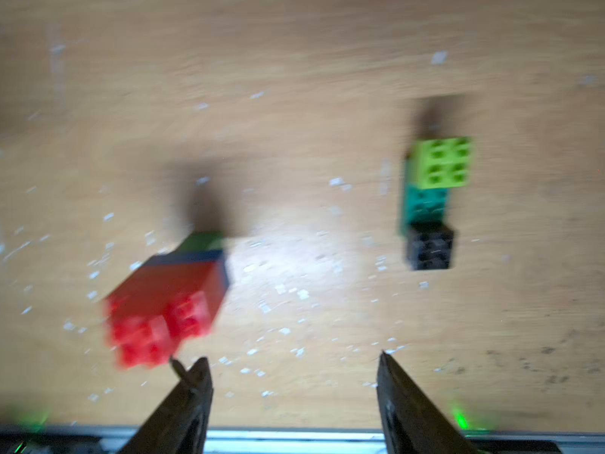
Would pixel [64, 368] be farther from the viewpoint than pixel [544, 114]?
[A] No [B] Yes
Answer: [B]
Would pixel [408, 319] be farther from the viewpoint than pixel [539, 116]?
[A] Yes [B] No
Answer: [A]
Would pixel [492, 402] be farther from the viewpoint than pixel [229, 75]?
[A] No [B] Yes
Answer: [B]
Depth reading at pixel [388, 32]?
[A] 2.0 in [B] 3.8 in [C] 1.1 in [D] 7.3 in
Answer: [D]
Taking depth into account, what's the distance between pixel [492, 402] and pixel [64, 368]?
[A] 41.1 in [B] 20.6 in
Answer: [B]
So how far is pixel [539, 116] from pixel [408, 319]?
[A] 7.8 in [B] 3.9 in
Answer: [A]
